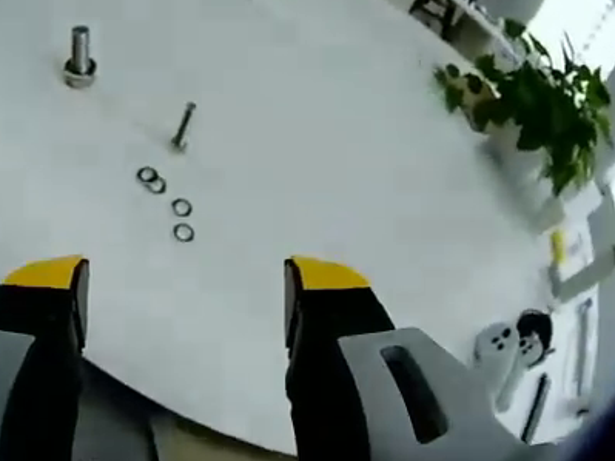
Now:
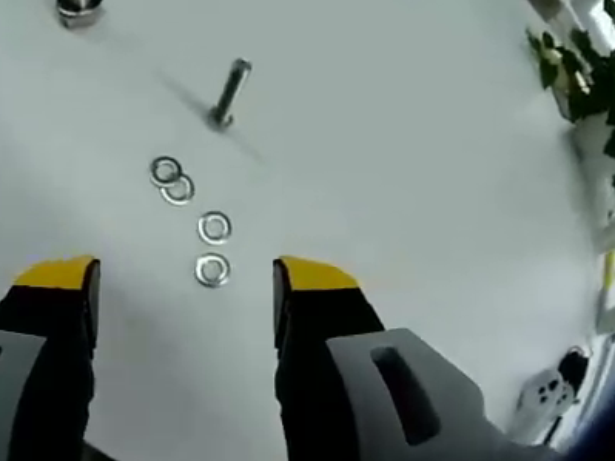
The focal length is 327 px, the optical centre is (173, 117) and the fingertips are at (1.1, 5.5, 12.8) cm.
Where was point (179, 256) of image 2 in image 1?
[160, 226]
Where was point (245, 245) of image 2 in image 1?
[207, 223]
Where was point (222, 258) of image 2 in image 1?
[188, 226]
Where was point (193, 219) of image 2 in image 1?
[166, 203]
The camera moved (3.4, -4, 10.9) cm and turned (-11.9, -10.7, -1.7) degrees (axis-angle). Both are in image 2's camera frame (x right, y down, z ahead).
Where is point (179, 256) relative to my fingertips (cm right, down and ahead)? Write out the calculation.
Same point in image 1: (160, 226)
Lens distortion: small
Corrected for the turn = (160, 226) rotated by (11.9, 10.7, 1.7) degrees = (219, 155)
Parallax in y = 155 - 256 = -101 px
Pixels from centre = 155 - 117 = 38 px
Depth = (focal length * move down - pixels from centre * move ahead) / parallax = (327 * (-4) - 38 * 10.9) / (-101) = (-1308 - 414.2) / (-101) = -1722.2 / (-101) = 17.1 cm
Right of the camera ~ 0.3 cm
Down from the camera ~ 7.7 cm
From the fingertips = (right, down, depth) - fingertips = (0.3, 7.7, 17.1) - (1.1, 5.5, 12.8) = (-0.8, 2.2, 4.3) cm
Between the fingers? no
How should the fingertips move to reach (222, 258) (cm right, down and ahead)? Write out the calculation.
Same point in image 1: (188, 226)
Lens distortion: small
Corrected for the turn = (188, 226) rotated by (11.9, 10.7, 1.7) degrees = (246, 157)
Parallax in y = 157 - 258 = -101 px
Pixels from centre = 157 - 117 = 40 px
Depth = (focal length * move down - pixels from centre * move ahead) / parallax = (327 * (-4) - 40 * 10.9) / (-101) = (-1308 - 436) / (-101) = -1744 / (-101) = 17.3 cm
Right of the camera ~ 2.7 cm
Down from the camera ~ 8.0 cm
From the fingertips = (right, down, depth) - fingertips = (2.7, 8.0, 17.3) - (1.1, 5.5, 12.8) = (1.6, 2.5, 4.5) cm
Between the fingers? no
